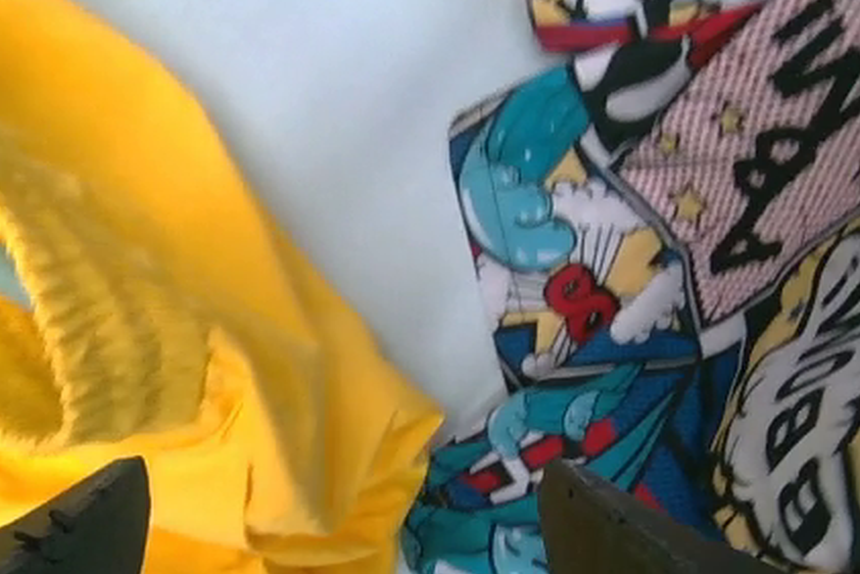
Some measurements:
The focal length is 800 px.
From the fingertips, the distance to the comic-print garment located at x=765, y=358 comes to 0.207 m.
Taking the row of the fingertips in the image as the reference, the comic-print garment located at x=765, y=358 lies above it.
